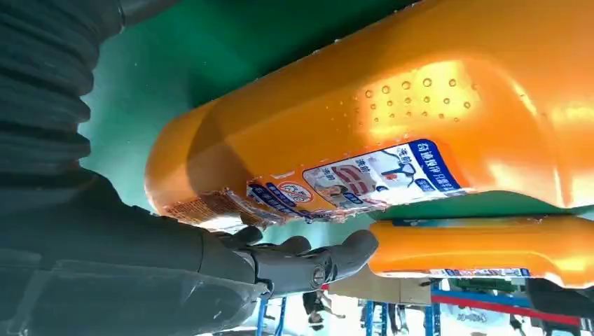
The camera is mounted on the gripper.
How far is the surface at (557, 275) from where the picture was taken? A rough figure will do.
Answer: about 0.31 meters
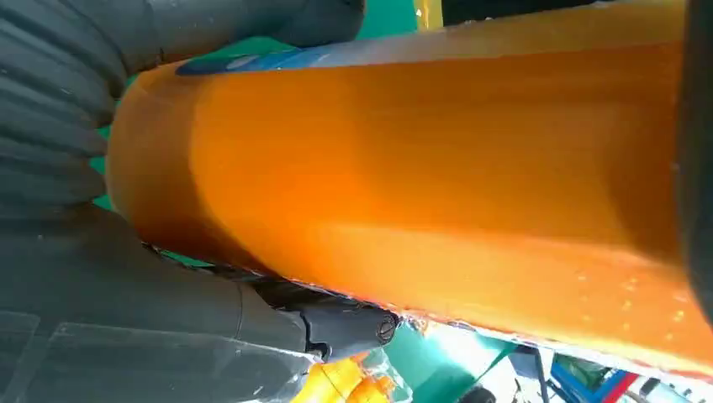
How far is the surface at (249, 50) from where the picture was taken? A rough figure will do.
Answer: about 0.22 meters
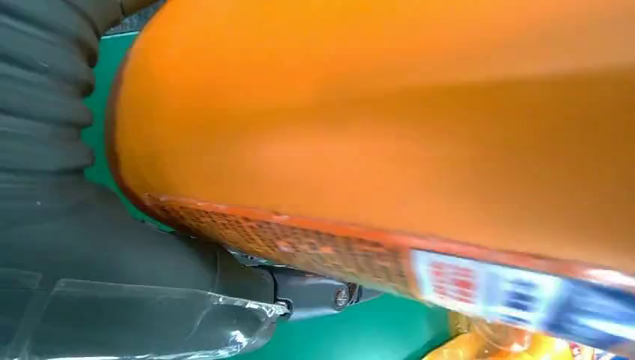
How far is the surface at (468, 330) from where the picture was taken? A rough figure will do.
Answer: about 0.39 meters
